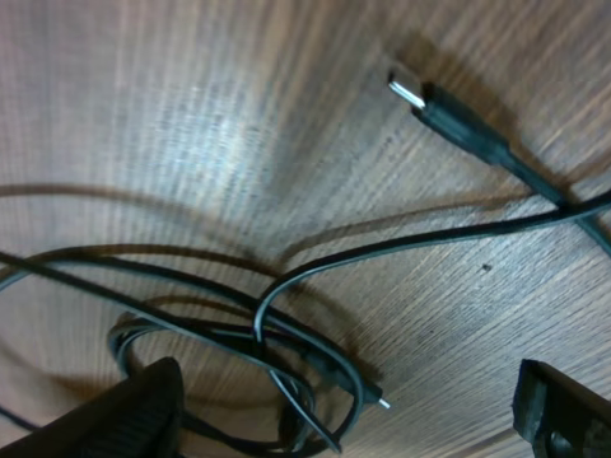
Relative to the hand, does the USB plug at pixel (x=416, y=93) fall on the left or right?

right

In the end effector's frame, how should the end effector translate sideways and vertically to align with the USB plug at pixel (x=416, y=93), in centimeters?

right by 1.2, then up by 6.1

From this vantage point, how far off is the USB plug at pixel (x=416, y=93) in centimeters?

8.1

